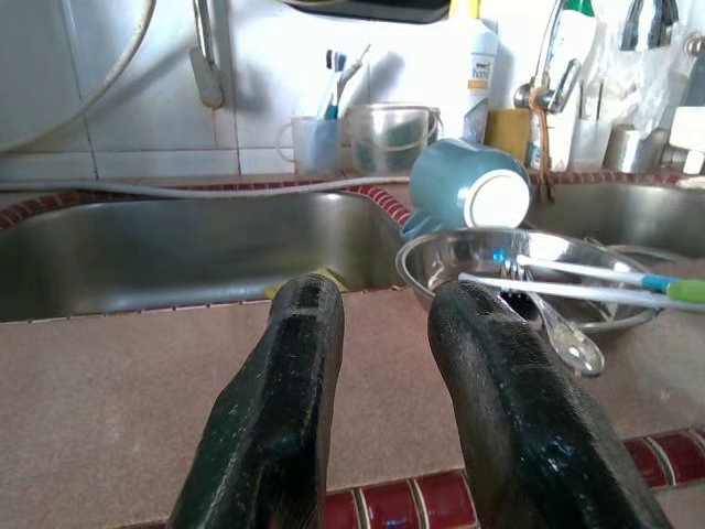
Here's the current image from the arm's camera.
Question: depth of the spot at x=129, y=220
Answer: 533 millimetres

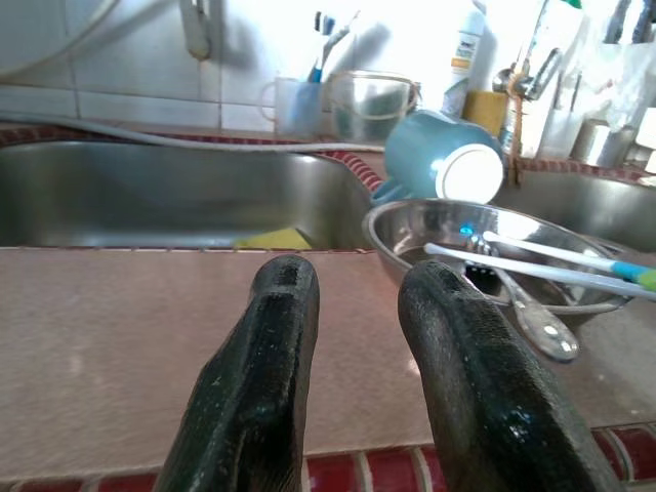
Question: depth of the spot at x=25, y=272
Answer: 205 millimetres

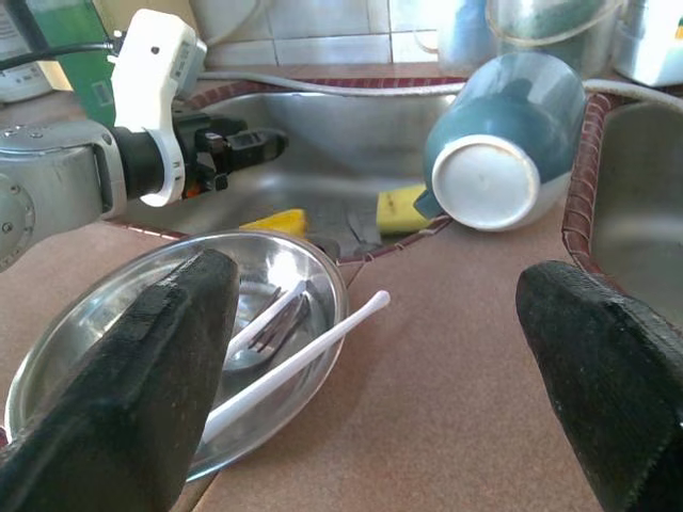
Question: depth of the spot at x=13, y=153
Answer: 207 millimetres

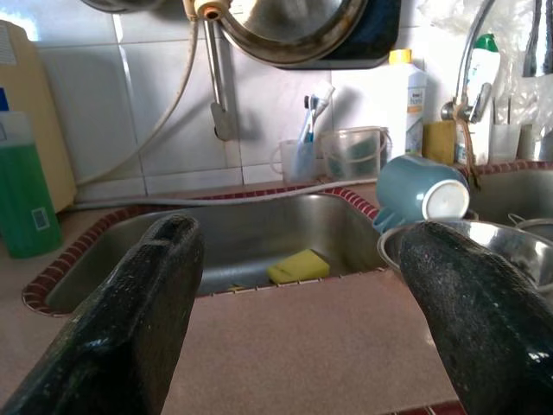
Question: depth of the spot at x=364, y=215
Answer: 506 millimetres

